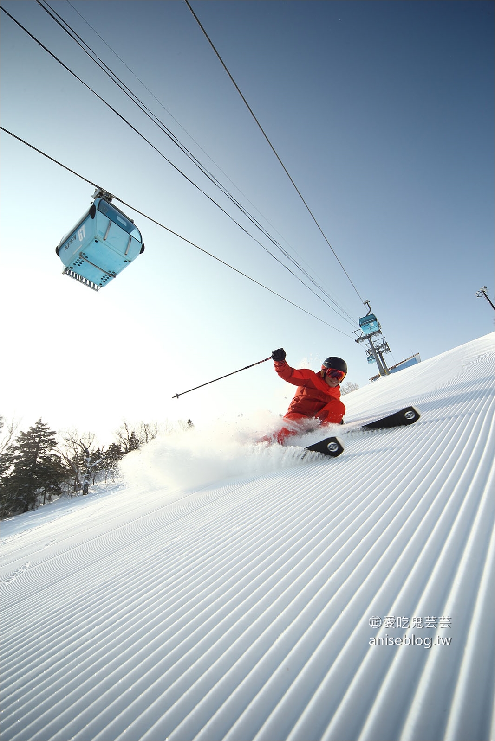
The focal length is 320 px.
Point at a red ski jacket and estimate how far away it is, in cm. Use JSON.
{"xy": [307, 390], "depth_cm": 324.4}
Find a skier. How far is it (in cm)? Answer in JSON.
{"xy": [312, 393], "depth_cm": 320.7}
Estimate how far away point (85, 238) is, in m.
2.84
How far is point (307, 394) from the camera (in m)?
3.23
